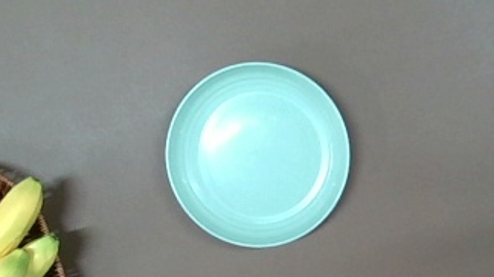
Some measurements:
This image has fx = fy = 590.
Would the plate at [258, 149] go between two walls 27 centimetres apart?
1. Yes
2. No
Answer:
1
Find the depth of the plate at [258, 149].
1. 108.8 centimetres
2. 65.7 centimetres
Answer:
2
